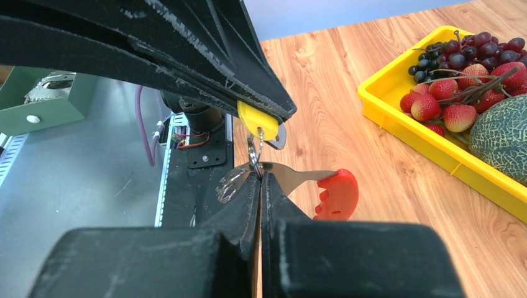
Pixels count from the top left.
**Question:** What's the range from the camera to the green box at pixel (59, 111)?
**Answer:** 0.56 m or so.

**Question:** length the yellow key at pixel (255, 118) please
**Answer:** around 0.02 m

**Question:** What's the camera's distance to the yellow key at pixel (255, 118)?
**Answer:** 0.12 m or so.

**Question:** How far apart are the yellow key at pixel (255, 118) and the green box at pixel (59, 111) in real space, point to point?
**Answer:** It's about 0.62 m.

